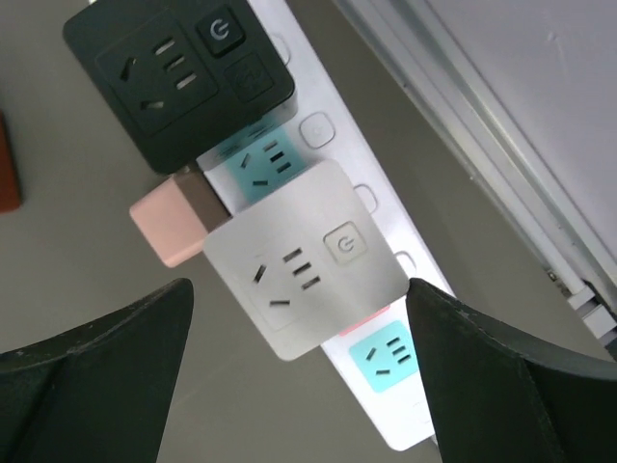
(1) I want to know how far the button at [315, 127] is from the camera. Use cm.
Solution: I'd say 19 centimetres.
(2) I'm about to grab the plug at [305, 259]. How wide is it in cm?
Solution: Looks like 6 centimetres.
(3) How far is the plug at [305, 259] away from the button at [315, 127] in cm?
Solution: I get 8 centimetres.
